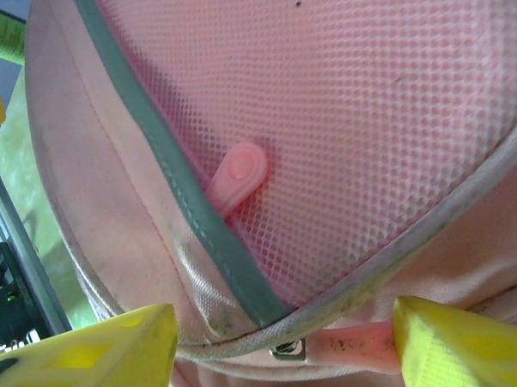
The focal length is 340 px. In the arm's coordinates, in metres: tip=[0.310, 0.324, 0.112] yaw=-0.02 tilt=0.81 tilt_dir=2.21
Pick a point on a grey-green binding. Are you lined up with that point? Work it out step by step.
Grey-green binding: pixel (229, 255)
Spot straight below the gripper: (283, 315)
Offset right in the image ~ -0.006 m
Offset up in the image ~ 0.018 m
Image right, in the arm's axes = (cos(yaw), sin(yaw)) = (cos(-0.02), sin(-0.02)) = (1.000, -0.020)
Image up, in the arm's axes = (-sin(yaw), cos(yaw)) = (0.020, 1.000)
Move = offset right * image right + offset up * image up = -0.006 * (1.000, -0.020) + 0.018 * (0.020, 1.000) = (-0.006, 0.018) m
New position = tip + move = (0.310, 0.324) + (-0.006, 0.018) = (0.304, 0.342) m
Length of the move = sqrt((-0.006)**2 + 0.018**2) = 0.019 m
Lined up (within 0.02 m)? 0.019 < 0.02, so yes
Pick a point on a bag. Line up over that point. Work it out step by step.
Bag: pixel (273, 158)
Spot straight below the gripper: (283, 315)
Offset right in the image ~ 0.006 m (measured parallel to the ground, though from here the point appears left of the landing spot)
Offset up in the image ~ 0.042 m
Image right, in the arm's axes = (cos(yaw), sin(yaw)) = (cos(-0.02), sin(-0.02)) = (1.000, -0.020)
Image up, in the arm's axes = (-sin(yaw), cos(yaw)) = (0.020, 1.000)
Move = offset right * image right + offset up * image up = 0.006 * (1.000, -0.020) + 0.042 * (0.020, 1.000) = (0.007, 0.042) m
New position = tip + move = (0.310, 0.324) + (0.007, 0.042) = (0.317, 0.366) m
Length of the move = sqrt(0.007**2 + 0.042**2) = 0.043 m
Lined up to begin with (within 0.02 m)? 0.043 >= 0.02, so no
